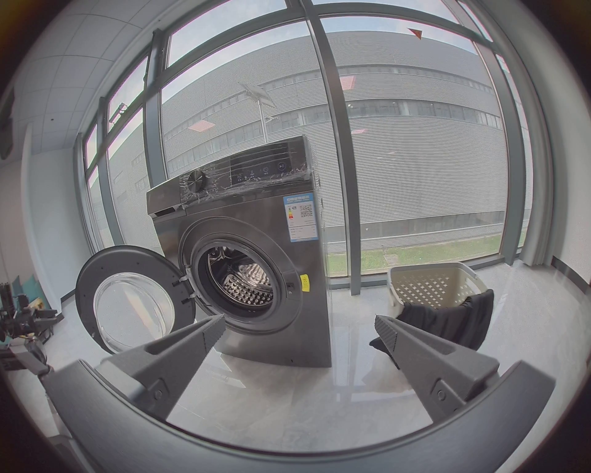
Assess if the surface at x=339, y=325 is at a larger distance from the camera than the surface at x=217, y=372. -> Yes
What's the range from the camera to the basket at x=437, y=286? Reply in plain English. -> From where the picture was taken, the basket at x=437, y=286 is about 55.8 cm away.
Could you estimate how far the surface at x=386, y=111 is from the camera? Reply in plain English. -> Seen from the camera, the surface at x=386, y=111 lies at a depth of 70.4 cm.
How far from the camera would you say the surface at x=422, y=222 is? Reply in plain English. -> The camera is separated from the surface at x=422, y=222 by 88.8 cm.
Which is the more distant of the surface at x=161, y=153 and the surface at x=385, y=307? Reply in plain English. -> Depth comparison of the surface at x=161, y=153 and the surface at x=385, y=307: the farther is the surface at x=161, y=153.
